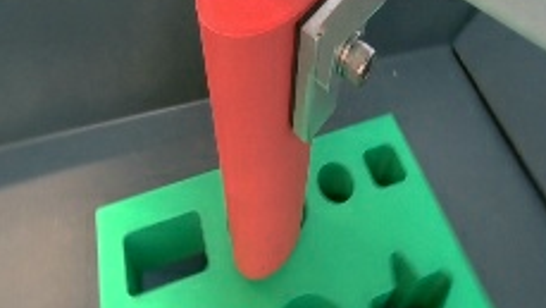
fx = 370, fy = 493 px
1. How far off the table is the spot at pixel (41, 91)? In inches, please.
1.3
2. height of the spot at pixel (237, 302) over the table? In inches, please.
1.9
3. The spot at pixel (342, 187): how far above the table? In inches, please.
1.2
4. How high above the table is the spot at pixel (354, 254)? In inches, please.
1.9
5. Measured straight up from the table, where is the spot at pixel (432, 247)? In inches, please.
1.9
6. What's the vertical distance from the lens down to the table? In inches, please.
10.6
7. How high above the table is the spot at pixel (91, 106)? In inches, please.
0.6
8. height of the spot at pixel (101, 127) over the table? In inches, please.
0.0
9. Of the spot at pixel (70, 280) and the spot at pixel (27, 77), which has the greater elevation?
spot at pixel (27, 77)
